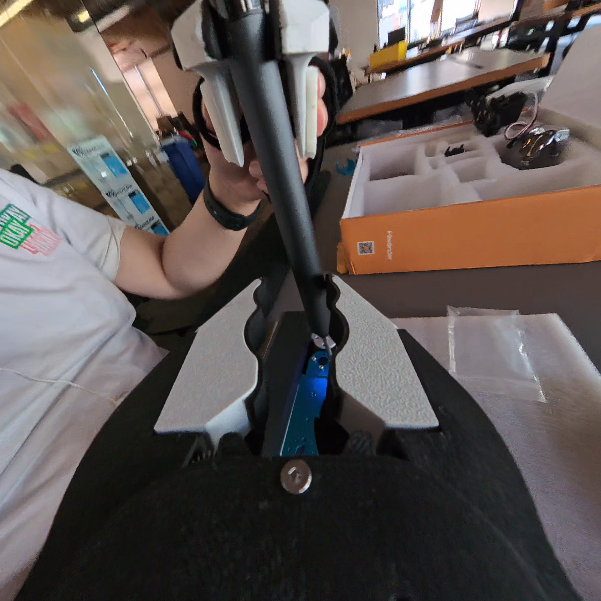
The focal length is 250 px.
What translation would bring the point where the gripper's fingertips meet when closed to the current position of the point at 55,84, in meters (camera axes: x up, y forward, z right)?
(1.650, 1.787, -1.885)

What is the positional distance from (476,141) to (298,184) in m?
0.462

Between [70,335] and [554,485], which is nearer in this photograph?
[554,485]

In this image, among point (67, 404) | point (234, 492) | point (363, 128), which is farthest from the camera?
point (363, 128)

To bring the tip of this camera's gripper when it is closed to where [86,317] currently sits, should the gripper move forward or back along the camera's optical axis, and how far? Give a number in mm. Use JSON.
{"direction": "forward", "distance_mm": 145}

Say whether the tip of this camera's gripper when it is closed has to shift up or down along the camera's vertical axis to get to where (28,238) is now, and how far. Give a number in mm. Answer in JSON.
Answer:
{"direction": "up", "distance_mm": 53}

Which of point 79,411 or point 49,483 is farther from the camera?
point 79,411

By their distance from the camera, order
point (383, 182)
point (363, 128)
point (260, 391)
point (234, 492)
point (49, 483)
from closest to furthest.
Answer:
point (234, 492), point (260, 391), point (49, 483), point (383, 182), point (363, 128)

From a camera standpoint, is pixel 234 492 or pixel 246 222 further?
pixel 246 222

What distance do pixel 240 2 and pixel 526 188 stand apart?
1.200 feet

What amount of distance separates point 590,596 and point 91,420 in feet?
1.234

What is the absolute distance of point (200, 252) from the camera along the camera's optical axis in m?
0.347

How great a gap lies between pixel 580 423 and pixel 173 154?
12.339 feet

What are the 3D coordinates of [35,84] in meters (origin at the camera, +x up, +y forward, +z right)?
(1.570, 1.829, -1.924)

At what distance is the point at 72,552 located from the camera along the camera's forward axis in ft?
0.144

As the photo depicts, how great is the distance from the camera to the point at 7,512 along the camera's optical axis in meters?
0.203

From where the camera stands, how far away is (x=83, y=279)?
0.310 m

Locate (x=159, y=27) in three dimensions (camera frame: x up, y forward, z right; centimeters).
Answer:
(528.0, 486.9, -272.9)

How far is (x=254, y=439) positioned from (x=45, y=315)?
10.40 inches

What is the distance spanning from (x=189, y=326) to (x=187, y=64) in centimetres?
47.1

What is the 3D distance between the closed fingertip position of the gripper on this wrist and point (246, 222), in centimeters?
17.2

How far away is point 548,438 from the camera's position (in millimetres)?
168

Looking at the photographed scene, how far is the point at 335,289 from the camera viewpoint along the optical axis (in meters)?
0.120

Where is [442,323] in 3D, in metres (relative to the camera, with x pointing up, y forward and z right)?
(-0.024, 0.256, 0.144)

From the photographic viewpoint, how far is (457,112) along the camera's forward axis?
3.564 ft

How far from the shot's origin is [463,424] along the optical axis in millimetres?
63

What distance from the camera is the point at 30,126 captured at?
1791 mm
